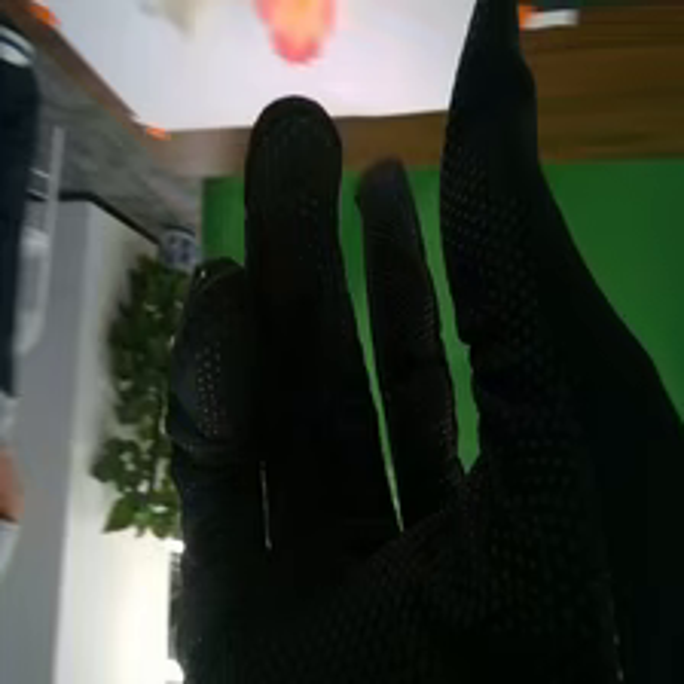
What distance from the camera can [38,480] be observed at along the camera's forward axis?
2.324 metres

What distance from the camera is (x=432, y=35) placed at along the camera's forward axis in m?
0.224

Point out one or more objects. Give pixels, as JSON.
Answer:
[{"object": "pale flower", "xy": [178, 10]}, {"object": "orange-pink flower", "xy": [294, 22]}]

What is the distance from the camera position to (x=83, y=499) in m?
2.461

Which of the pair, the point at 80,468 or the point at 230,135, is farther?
the point at 80,468

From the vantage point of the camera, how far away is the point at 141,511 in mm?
2778

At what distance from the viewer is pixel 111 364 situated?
265.0 centimetres

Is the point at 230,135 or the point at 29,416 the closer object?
the point at 230,135

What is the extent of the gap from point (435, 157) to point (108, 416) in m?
3.032

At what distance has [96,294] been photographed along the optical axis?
97.79 inches

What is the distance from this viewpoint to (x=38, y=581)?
2.289 m

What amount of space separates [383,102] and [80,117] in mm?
2008

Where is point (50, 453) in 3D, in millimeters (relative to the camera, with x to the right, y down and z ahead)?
(-2018, 438, 2339)

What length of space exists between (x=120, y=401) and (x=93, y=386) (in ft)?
0.771

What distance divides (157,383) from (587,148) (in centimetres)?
311.5

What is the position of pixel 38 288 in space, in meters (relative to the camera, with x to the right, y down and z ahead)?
(-1.854, -0.174, 2.064)

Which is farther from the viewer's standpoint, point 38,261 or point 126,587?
point 126,587

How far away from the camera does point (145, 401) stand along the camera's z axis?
9.200 ft
